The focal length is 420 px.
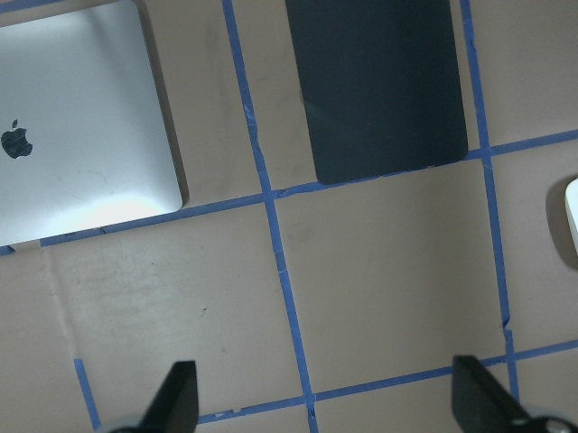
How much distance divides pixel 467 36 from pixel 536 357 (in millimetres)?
370

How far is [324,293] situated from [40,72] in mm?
373

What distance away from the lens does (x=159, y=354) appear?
1.558ft

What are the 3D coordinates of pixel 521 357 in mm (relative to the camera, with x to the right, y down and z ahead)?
(269, 165, 488)

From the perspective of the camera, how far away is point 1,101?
0.42 m

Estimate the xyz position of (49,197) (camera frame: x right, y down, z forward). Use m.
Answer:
(-0.252, -0.020, 0.438)

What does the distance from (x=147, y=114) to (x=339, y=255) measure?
0.25 m

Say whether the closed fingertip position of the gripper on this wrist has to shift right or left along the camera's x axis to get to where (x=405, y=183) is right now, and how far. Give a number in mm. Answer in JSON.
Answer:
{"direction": "right", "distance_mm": 112}

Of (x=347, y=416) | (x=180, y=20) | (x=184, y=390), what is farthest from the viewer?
(x=347, y=416)

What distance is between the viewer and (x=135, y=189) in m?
0.44

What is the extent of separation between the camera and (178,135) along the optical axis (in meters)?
0.44

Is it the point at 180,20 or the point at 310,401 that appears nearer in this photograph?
the point at 180,20

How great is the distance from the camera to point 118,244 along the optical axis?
45.5cm

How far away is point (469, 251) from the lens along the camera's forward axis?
1.530 feet

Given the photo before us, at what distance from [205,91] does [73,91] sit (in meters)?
0.13

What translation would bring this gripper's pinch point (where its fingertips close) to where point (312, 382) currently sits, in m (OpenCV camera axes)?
(0.014, 0.134, 0.325)

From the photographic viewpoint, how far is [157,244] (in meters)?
0.46

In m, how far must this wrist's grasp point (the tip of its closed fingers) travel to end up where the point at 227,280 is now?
0.32

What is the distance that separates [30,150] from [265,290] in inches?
11.23

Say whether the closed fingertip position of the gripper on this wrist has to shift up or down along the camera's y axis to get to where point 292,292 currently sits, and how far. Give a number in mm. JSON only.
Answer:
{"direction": "down", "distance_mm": 27}

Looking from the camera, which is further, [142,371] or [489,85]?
[142,371]

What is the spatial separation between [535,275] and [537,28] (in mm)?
266

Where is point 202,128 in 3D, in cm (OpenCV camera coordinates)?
(-9.2, -9.2, 43.9)

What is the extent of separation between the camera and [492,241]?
0.47m

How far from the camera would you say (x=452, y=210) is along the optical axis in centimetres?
45.9

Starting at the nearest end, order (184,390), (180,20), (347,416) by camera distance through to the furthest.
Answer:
(184,390) < (180,20) < (347,416)
